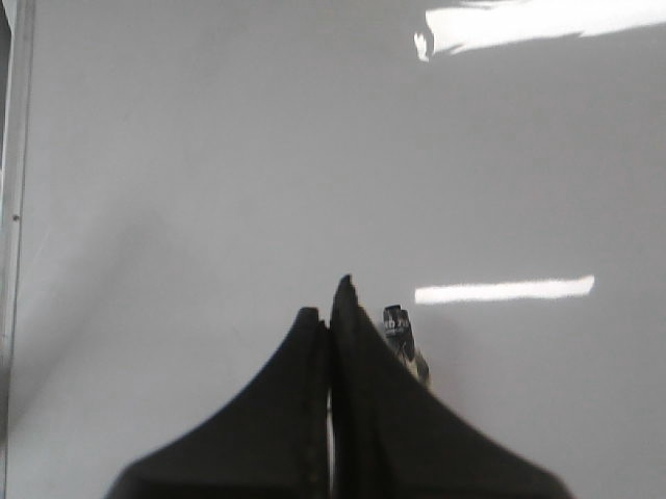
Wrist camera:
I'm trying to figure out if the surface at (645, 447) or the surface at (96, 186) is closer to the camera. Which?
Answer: the surface at (645, 447)
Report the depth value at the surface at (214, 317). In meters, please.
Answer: 0.437 m
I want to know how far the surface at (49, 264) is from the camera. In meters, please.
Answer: 0.460 m
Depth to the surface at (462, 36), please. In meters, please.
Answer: 0.459 m
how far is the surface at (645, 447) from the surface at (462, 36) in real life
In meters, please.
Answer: 0.363 m
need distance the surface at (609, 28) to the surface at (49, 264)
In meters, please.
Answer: 0.532 m
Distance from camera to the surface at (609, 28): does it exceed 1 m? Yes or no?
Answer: no
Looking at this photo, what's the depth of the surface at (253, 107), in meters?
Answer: 0.465 m
